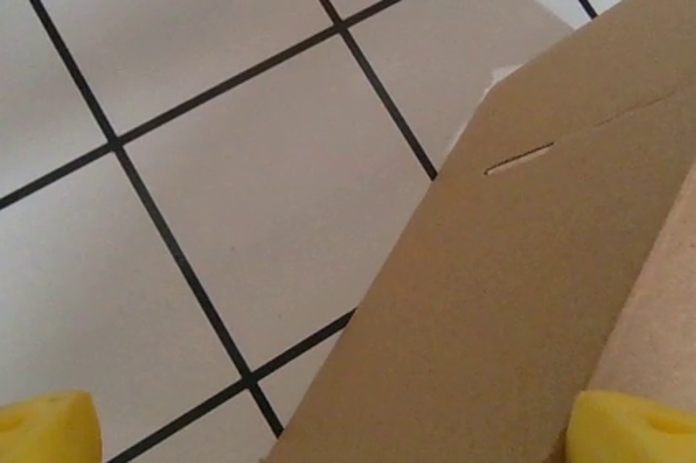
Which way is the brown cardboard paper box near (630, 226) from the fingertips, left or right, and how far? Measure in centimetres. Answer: 5.2 to the right
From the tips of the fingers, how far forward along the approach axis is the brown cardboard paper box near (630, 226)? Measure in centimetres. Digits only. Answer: 3.0
